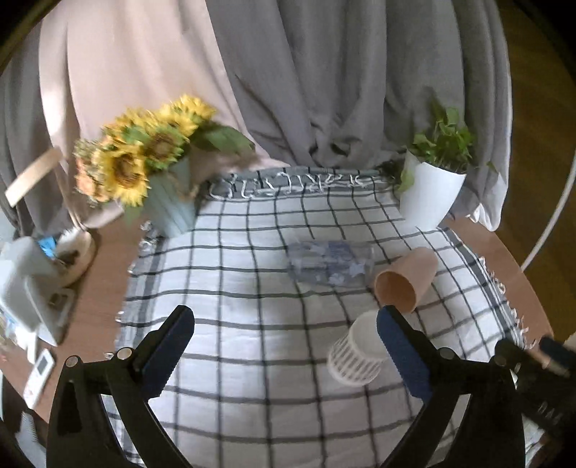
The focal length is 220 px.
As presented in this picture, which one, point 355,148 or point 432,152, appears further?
point 355,148

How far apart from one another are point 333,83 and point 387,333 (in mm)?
477

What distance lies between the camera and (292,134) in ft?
1.472

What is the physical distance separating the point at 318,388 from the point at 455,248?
15.73 inches

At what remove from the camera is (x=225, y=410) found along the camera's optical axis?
0.671 feet

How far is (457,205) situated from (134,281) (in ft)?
2.472

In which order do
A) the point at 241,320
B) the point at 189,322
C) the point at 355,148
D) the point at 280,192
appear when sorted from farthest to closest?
the point at 280,192 > the point at 355,148 > the point at 241,320 > the point at 189,322

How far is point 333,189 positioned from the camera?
52.4cm

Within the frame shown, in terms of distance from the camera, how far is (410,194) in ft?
1.329

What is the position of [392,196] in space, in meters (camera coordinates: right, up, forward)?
(0.274, 0.121, 0.510)

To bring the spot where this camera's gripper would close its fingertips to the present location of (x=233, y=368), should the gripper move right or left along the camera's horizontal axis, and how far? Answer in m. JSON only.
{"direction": "left", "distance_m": 0.066}

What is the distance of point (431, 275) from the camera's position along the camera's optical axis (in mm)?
277

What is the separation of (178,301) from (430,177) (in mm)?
491

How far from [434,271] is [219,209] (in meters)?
0.458

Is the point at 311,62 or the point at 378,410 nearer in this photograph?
the point at 378,410

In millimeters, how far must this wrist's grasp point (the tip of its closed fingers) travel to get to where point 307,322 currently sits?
182

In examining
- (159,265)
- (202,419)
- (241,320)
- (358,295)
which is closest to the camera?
(202,419)

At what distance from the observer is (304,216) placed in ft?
1.519

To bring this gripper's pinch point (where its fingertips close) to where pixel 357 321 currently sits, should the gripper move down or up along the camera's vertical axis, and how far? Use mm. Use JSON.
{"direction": "down", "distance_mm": 40}

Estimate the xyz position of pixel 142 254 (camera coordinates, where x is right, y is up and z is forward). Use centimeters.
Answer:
(-30.1, -2.1, 39.7)

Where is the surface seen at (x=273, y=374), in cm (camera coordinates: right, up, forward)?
(-1.4, -16.2, 24.1)

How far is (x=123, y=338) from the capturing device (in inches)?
10.28

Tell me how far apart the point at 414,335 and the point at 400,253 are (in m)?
0.342

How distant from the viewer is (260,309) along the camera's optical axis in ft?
1.013

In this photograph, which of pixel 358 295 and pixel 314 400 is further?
pixel 358 295

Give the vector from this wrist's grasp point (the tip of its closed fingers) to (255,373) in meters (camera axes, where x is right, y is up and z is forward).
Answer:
(-0.037, -0.127, 0.112)

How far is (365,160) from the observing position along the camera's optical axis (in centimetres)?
48.9
